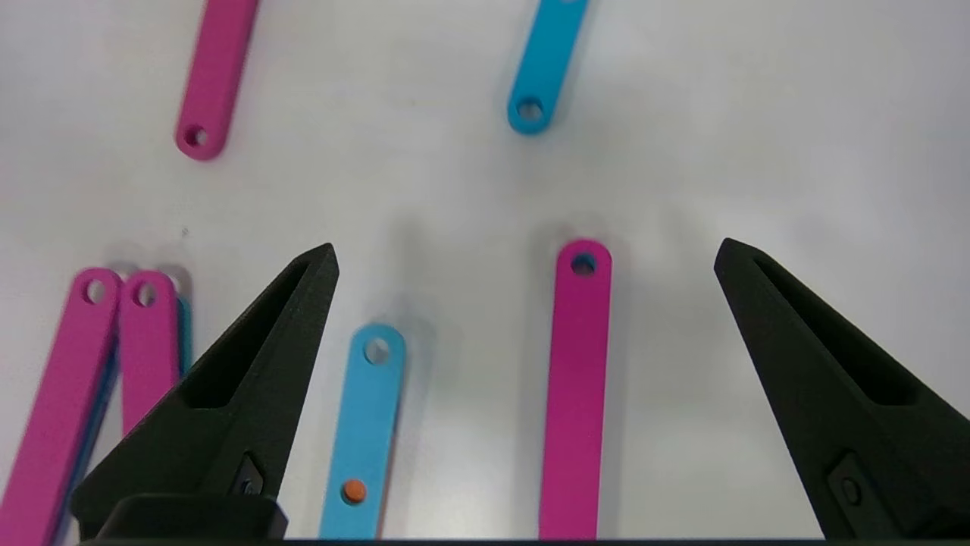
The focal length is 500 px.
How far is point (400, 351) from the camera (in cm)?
17.5
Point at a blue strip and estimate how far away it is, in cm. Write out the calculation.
Location: (364, 433)
Edge pixels: (337, 428), (392, 437)
Apparent span = sqrt((392 - 337)^2 + (437 - 428)^2) = 56 px
Physical span ≈ 2.0 cm
Depth = focal length * physical span / apparent span = 500 * 2.0 / 56 = 17.9 cm
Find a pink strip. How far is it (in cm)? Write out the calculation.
Location: (577, 395)
Edge pixels: (548, 388), (605, 391)
Apparent span = sqrt((605 - 548)^2 + (391 - 388)^2) = 57 px
Physical span ≈ 1.9 cm
Depth = focal length * physical span / apparent span = 500 * 1.9 / 57 = 16.7 cm
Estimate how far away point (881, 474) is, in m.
0.072
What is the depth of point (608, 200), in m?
0.188
